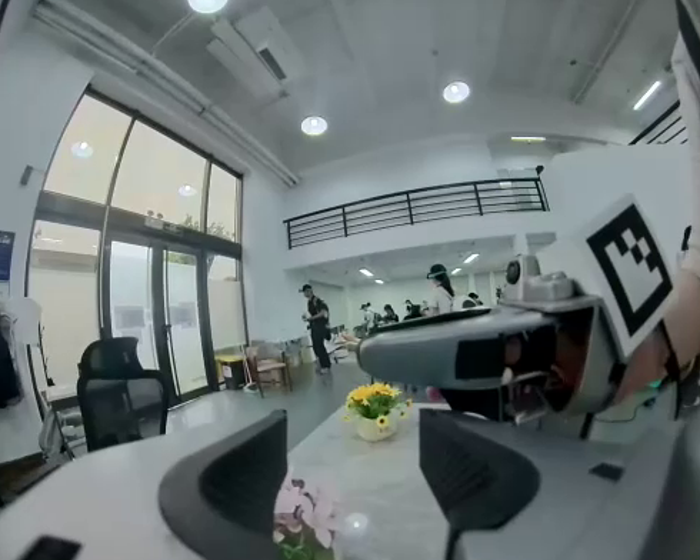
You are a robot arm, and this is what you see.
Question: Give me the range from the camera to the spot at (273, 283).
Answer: 416.1 centimetres

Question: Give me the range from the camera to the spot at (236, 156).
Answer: 360.2 centimetres

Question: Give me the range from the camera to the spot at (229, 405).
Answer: 237.8 centimetres

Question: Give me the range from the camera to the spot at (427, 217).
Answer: 398.3 centimetres

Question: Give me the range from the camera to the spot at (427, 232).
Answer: 396.0 centimetres

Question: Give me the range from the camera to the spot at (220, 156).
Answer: 349.6 centimetres

